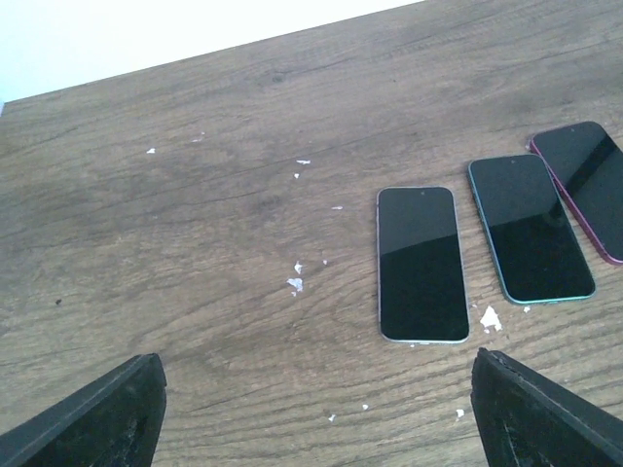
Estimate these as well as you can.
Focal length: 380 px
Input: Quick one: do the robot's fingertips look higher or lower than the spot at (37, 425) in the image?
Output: higher
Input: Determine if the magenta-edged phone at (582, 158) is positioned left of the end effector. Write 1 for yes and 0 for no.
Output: 0
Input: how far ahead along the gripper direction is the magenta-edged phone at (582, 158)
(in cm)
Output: 28.7
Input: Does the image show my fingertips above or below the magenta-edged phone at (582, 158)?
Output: below
